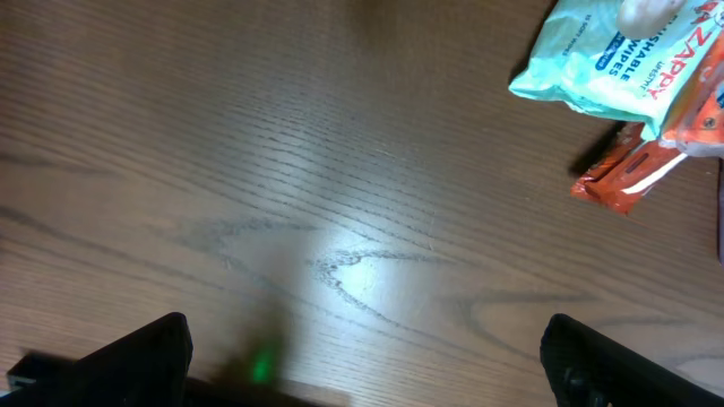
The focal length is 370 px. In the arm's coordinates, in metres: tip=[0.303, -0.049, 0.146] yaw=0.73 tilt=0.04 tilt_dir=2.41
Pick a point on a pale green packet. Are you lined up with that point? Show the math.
Pale green packet: pixel (614, 75)
Where the gripper would land: (365, 156)
Gap right in the picture ≈ 0.127 m
Gap up in the picture ≈ 0.056 m
Picture right, in the arm's axes = (cos(yaw), sin(yaw)) = (cos(0.73), sin(0.73)) = (0.745, 0.667)
Picture up, in the arm's axes = (-sin(yaw), cos(yaw)) = (-0.667, 0.745)
Move = gap right × picture right + gap up × picture up = 0.127 × (0.745, 0.667) + 0.056 × (-0.667, 0.745) = (0.057, 0.126) m
New position = tip + move = (0.303, -0.049) + (0.057, 0.126) = (0.360, 0.077) m
Distance to move = √(0.057² + 0.126²) = 0.138 m
Lined up (within 0.02 m)? 0.138 ≥ 0.02, so no
